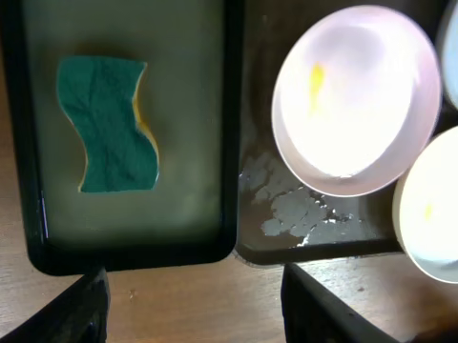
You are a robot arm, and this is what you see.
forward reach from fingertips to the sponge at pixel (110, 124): 7.2 in
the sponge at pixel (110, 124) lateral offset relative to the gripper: left: 2.9 in
